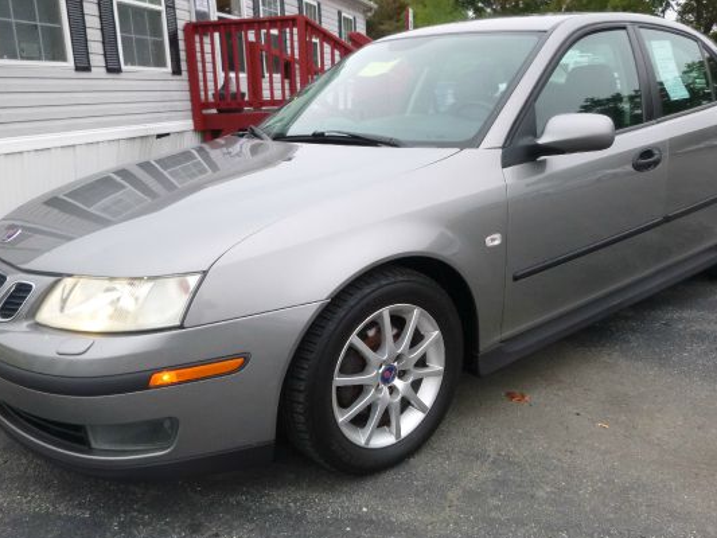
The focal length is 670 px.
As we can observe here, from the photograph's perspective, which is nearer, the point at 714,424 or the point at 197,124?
the point at 714,424

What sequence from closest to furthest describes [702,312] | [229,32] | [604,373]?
1. [604,373]
2. [702,312]
3. [229,32]

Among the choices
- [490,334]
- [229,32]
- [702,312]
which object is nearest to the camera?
[490,334]

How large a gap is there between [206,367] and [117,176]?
121 centimetres

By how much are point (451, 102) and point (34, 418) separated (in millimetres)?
1895

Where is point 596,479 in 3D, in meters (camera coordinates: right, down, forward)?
(0.80, 0.71, 2.27)

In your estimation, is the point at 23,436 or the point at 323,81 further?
the point at 323,81

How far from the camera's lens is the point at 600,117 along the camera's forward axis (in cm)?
248

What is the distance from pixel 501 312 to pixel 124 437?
139cm

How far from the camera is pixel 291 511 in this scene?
7.10ft

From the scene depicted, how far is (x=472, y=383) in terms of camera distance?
9.88 ft

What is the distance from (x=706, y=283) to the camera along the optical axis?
4.20m

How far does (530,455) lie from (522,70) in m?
1.48

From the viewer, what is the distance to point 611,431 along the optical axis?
2565mm

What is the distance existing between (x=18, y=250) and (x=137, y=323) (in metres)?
0.64

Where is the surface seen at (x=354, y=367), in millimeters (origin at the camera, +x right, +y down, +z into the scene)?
(-13, 327, 2246)

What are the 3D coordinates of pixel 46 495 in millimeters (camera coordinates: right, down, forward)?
(-1045, 759, 2300)

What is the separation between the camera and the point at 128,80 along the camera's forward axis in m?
7.53

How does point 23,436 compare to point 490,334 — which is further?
point 490,334

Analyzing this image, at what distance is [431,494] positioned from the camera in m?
2.22

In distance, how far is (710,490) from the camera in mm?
2190

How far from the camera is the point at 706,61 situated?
12.2ft

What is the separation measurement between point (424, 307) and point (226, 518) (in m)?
0.93
